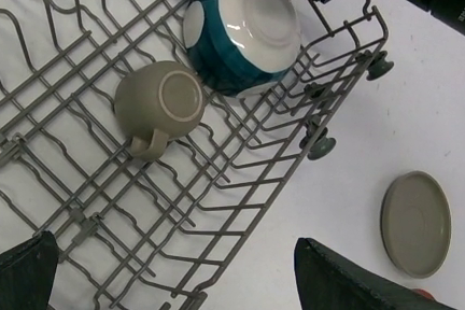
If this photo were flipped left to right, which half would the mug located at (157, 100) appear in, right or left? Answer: right
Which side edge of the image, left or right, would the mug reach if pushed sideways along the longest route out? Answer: right
